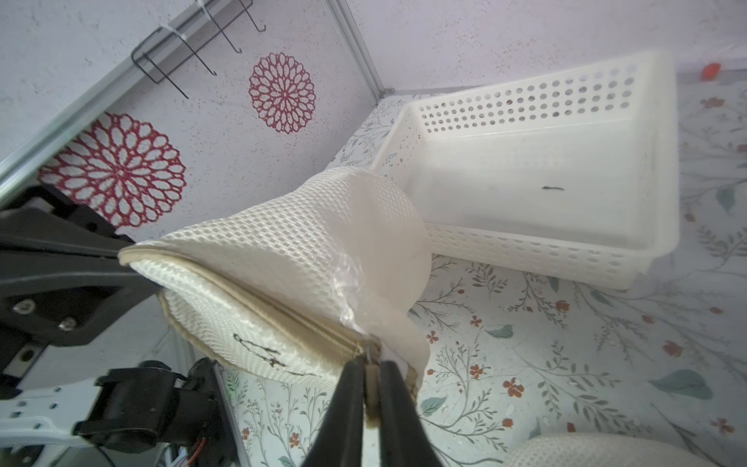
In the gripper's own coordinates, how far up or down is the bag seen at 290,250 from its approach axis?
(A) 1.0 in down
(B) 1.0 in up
(B)
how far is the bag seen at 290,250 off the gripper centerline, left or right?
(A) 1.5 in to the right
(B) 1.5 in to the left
(B)
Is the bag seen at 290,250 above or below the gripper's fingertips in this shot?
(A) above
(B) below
(A)
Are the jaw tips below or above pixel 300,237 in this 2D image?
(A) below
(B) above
(A)
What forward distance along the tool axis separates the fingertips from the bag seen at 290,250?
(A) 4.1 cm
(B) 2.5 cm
(A)
